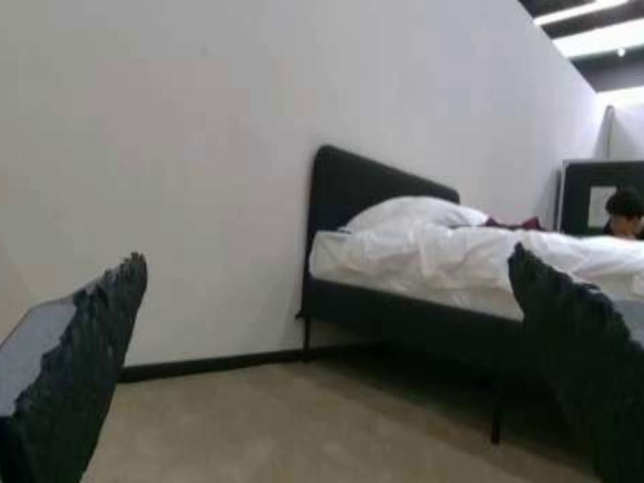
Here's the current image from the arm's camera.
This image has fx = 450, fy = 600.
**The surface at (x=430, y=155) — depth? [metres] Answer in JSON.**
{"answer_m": 2.99}

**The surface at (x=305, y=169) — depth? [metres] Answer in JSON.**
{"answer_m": 2.22}

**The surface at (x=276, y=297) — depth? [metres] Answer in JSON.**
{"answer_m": 2.11}

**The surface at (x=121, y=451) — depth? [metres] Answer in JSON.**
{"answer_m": 1.12}

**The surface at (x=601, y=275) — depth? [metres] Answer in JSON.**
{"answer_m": 1.39}

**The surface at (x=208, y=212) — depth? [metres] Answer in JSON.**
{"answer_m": 1.84}

